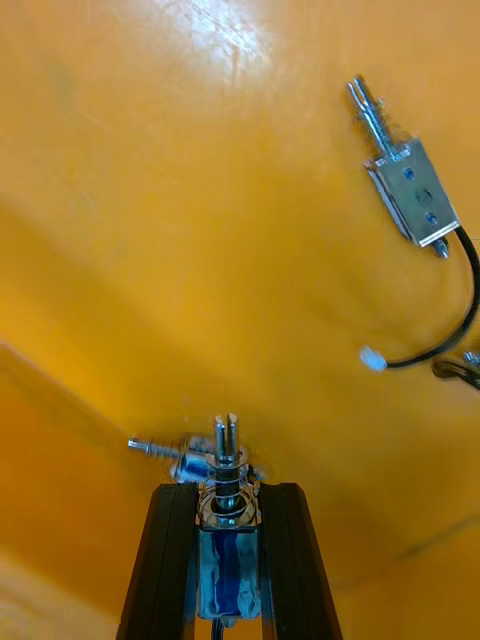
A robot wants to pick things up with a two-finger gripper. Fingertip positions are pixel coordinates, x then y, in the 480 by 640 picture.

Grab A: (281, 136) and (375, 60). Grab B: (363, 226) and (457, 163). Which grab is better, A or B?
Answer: B

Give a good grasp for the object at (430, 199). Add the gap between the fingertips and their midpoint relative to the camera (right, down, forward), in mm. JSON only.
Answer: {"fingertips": [[343, 203], [452, 137]], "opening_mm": 37, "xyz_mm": [53, -44, 124]}

